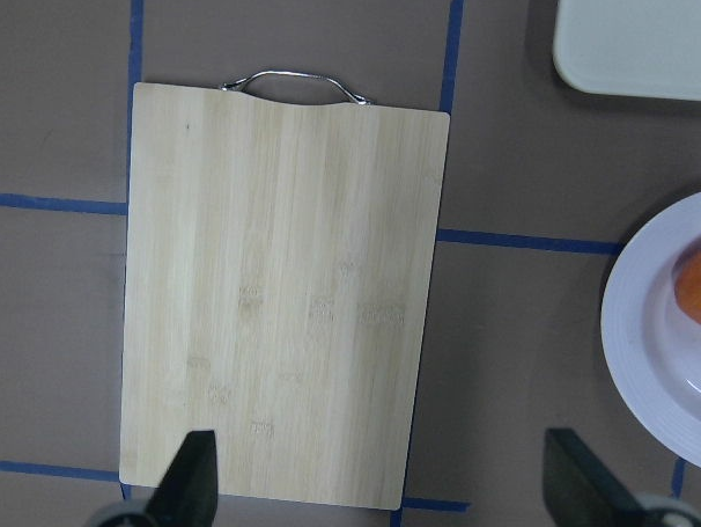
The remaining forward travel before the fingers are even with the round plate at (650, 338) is 263 mm.
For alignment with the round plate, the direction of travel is right.
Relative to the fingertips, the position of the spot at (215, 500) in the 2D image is lower.
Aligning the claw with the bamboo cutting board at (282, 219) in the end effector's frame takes 55 mm left and 52 mm up.
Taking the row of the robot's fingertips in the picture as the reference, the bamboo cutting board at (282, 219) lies above it.
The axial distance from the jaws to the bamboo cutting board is 273 mm.
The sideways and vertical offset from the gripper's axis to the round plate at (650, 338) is 237 mm right and 42 mm down.
